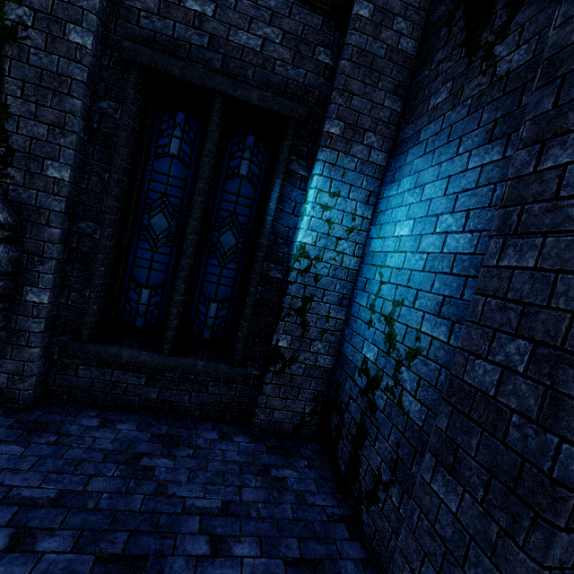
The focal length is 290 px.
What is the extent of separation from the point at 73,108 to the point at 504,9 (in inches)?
177

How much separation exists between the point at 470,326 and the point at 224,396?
11.6 ft

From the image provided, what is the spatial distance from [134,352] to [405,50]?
215 inches

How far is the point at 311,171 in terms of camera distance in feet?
13.2

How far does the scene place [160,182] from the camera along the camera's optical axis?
4.11 meters

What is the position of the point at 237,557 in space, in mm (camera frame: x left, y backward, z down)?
(424, -2447, 2306)

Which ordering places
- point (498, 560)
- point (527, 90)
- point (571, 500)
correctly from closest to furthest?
1. point (571, 500)
2. point (498, 560)
3. point (527, 90)

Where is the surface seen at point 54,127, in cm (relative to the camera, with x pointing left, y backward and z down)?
(264, -325, -180)

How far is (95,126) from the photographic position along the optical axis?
3.57 m

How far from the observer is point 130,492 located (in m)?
2.80

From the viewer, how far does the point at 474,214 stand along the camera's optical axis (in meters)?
2.43

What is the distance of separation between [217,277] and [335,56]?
3541 millimetres

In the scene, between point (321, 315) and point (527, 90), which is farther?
point (321, 315)

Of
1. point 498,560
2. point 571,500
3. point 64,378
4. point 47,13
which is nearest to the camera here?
point 571,500

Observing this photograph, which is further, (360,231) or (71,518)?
(360,231)

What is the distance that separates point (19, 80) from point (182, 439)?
4.54m

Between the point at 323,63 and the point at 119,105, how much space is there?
274cm

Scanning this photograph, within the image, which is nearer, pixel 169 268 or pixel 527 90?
pixel 527 90

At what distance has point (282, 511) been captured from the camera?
3000 millimetres

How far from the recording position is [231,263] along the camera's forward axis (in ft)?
14.5

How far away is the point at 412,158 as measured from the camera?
3.60m

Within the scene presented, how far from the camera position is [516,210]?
5.76 feet

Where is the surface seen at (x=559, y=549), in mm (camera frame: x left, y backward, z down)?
(-1199, -1265, 1156)
